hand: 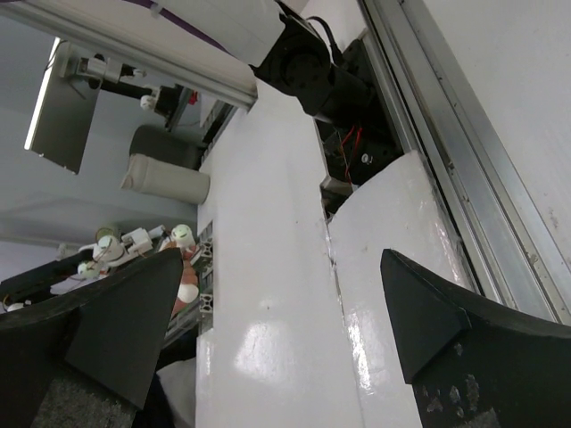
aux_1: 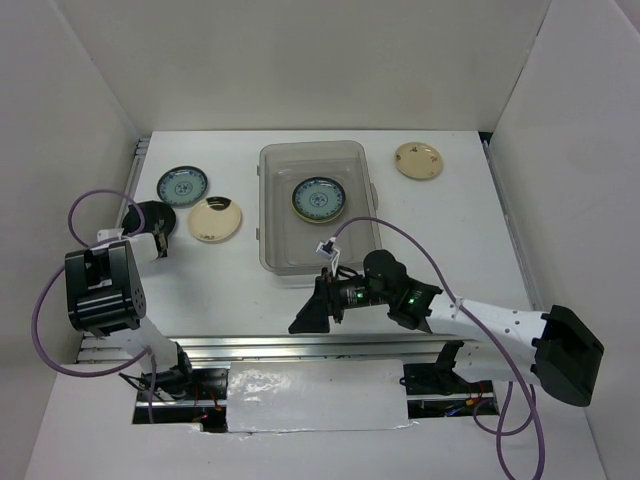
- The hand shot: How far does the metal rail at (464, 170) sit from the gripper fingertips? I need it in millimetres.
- About 225 millimetres.
